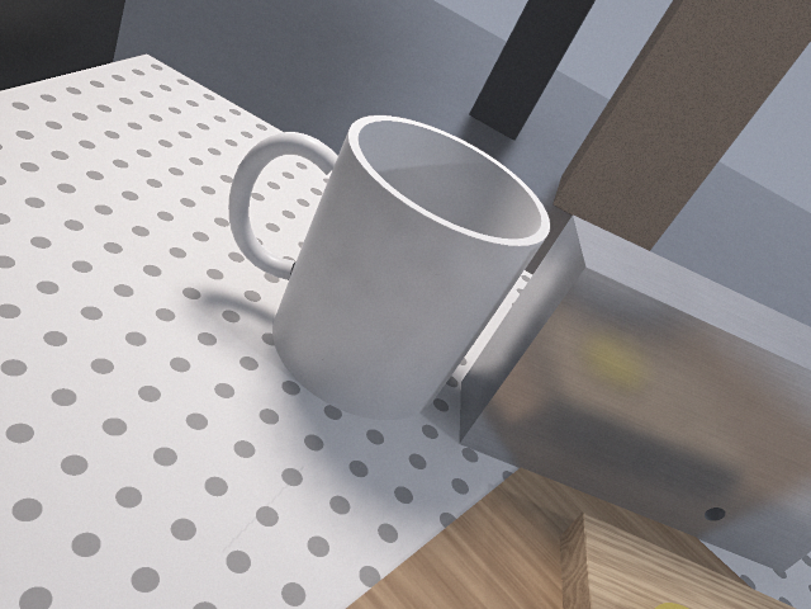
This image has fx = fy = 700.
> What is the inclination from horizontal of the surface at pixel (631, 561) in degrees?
0
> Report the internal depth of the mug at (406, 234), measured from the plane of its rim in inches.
4.1
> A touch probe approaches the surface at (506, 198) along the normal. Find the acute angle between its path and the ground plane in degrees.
0
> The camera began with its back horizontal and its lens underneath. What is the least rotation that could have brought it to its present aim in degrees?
58
